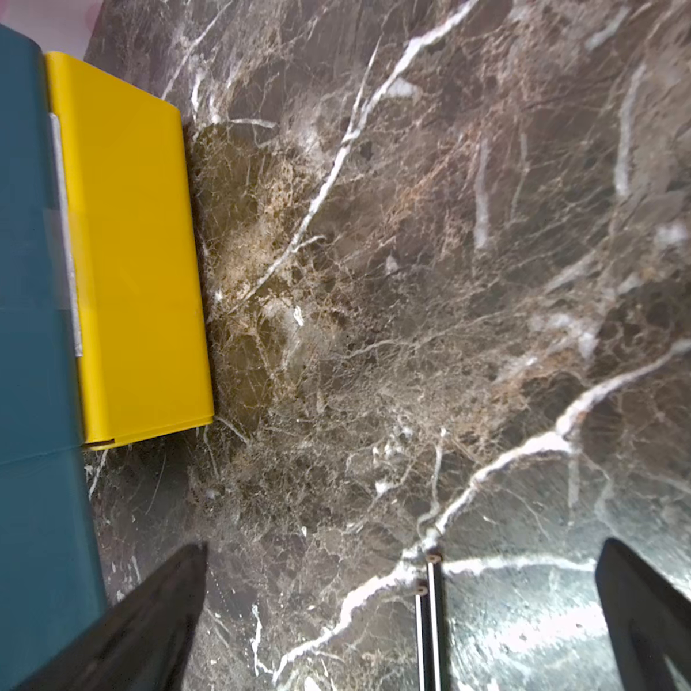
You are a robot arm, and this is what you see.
| the yellow drawer camera distance | 230 millimeters. |
| physical length of the yellow drawer | 206 millimeters. |
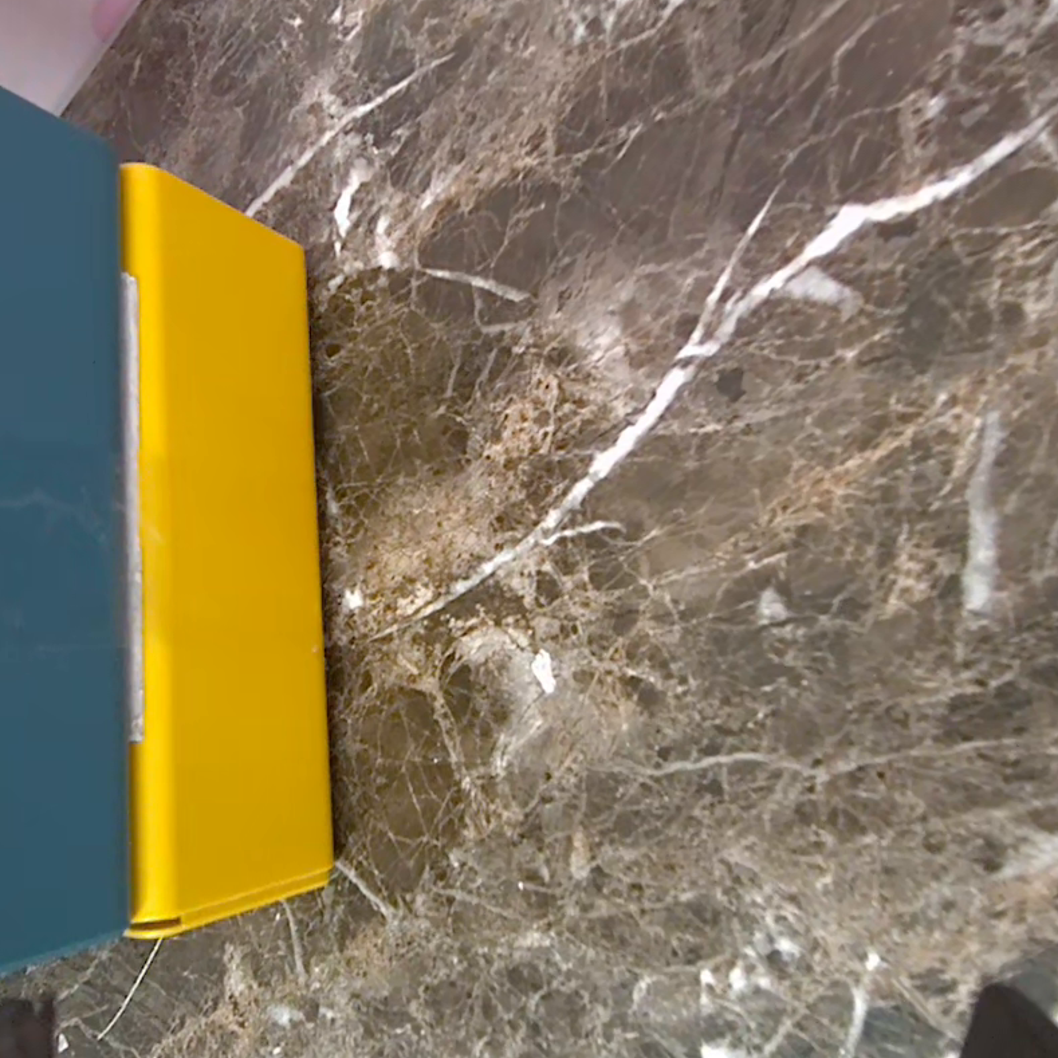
| the yellow drawer camera distance | 271 millimeters. |
